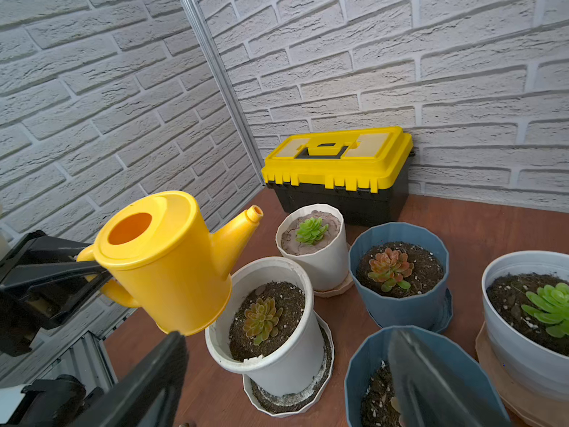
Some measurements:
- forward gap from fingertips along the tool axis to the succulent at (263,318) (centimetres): 20.0
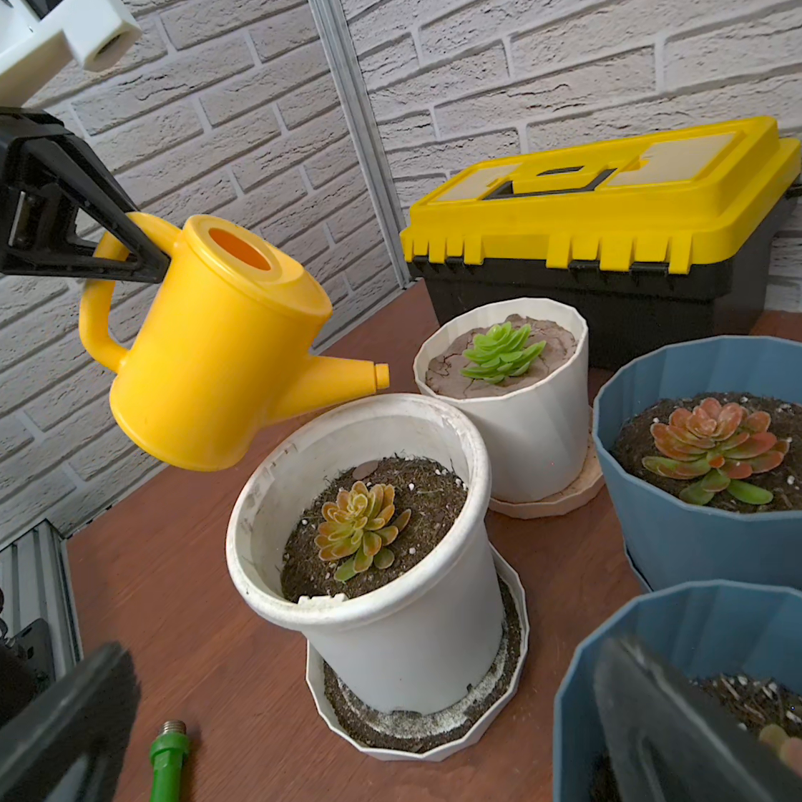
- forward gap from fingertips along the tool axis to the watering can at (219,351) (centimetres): 18.3
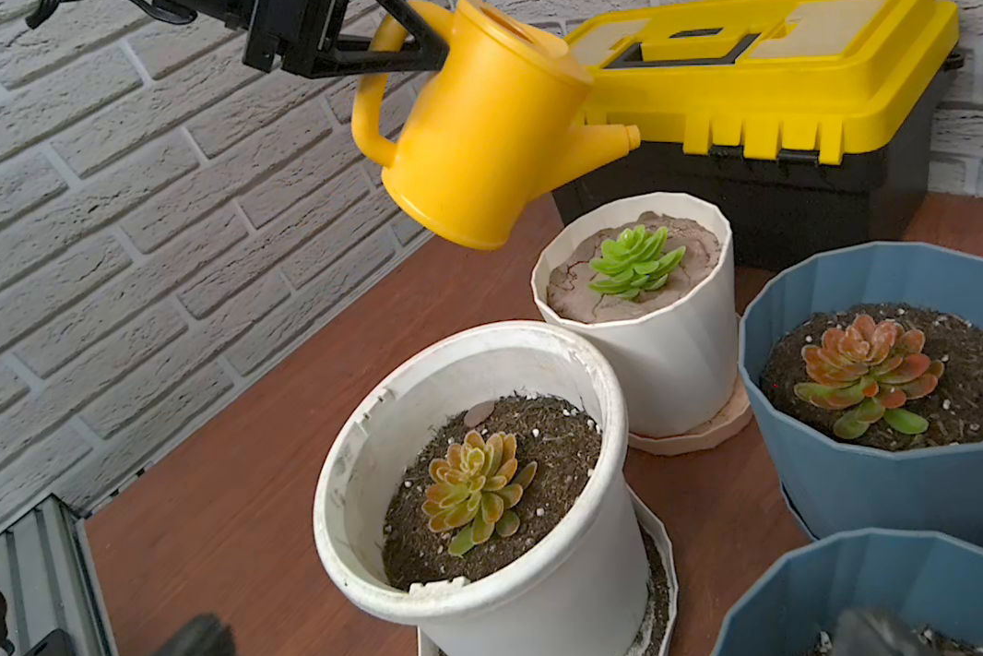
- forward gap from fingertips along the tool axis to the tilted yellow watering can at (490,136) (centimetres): 30.9
